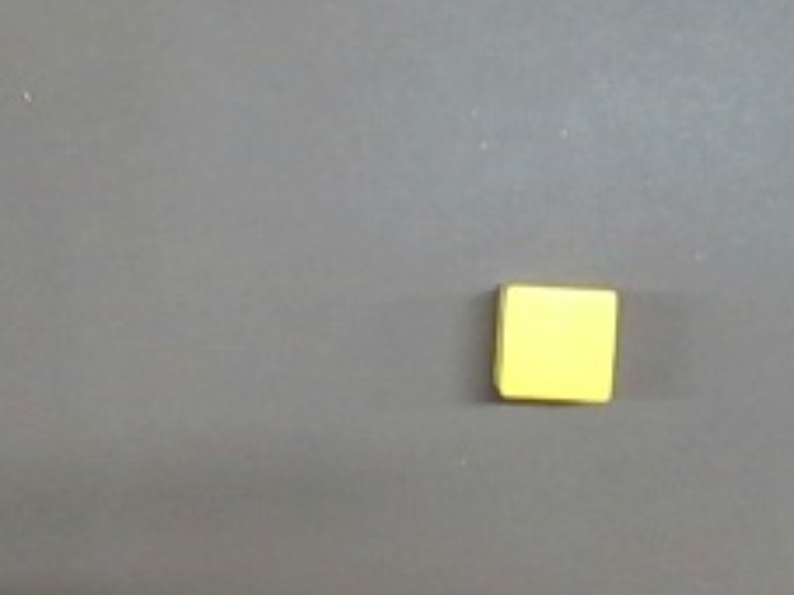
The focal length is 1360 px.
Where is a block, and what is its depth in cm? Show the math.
Location: (554, 327)
Opposite edges: (496, 341), (612, 346)
Apparent size = √((612 - 496)² + (346 - 341)²) = 116 px
Real size ≈ 5.2 cm
Distance = focal length · real size / apparent size = 1360 · 5.2 / 116 = 61.0 cm
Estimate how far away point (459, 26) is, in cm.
63.2
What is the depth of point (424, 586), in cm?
67.3
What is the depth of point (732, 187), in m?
0.643
